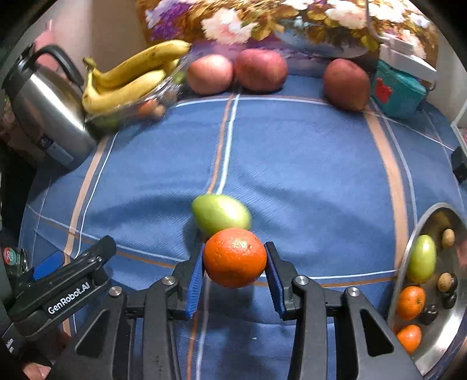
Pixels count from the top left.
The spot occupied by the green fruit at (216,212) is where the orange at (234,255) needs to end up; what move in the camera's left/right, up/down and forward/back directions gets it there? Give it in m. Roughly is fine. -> 0.01 left, 0.02 up, 0.04 forward
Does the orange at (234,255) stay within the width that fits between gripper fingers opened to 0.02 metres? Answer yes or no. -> no
